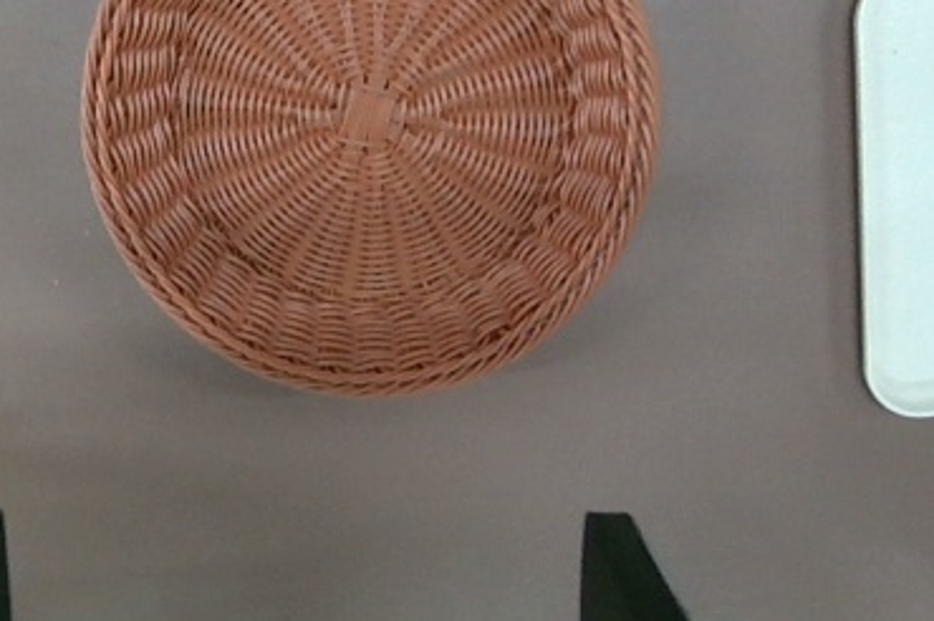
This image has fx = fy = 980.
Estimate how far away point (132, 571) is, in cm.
61.5
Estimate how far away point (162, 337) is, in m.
0.582
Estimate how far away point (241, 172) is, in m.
0.547
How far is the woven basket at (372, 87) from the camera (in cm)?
49.4
